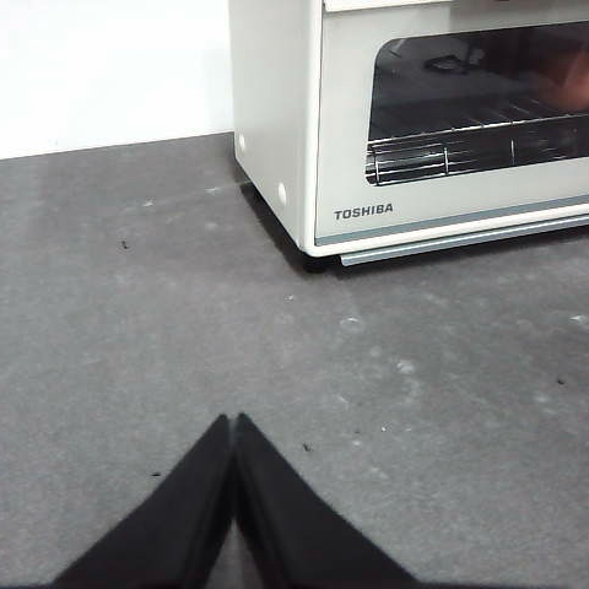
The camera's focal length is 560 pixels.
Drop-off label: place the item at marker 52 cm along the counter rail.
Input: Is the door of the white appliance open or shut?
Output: The door is shut.
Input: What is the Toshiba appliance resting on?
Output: A dark grey, speckled surface
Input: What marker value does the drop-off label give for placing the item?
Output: 52 cm
Input: How far is the oven near (280, 123) beyond where the jaws currently end, along the gripper axis (millimeters)?
Output: Approx. 290 mm.
Input: The oven near (280, 123): lateral and vertical shift needed to align the TCP (millimeters)?
Output: Right 30 mm; up 48 mm.
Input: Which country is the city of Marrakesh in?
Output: Morocco
Input: Estimate the sideways and vertical offset of the point near (577, 82) from the gripper's line of sight. Give it in millimeters.
Output: Right 220 mm; up 73 mm.
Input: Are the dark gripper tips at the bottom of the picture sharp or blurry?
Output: They look blurry and out of focus.
Input: What's the forward offset of the point near (577, 82) from the fingertips along the tool axis (millimeters)?
Output: Approx. 280 mm.
